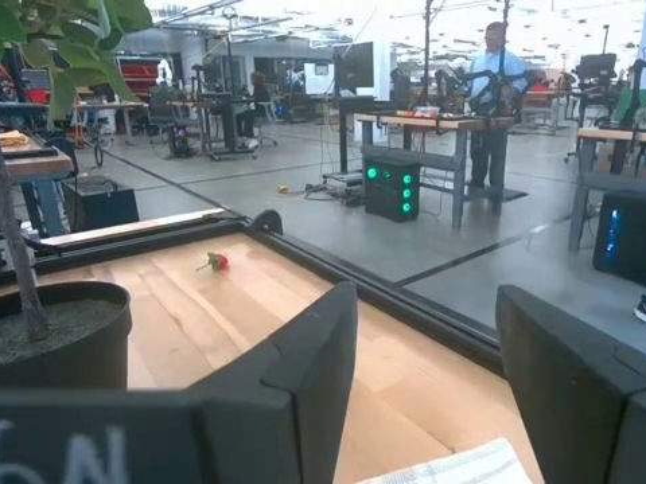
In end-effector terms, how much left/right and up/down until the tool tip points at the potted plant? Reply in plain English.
Go 27 centimetres to the left and 12 centimetres down.
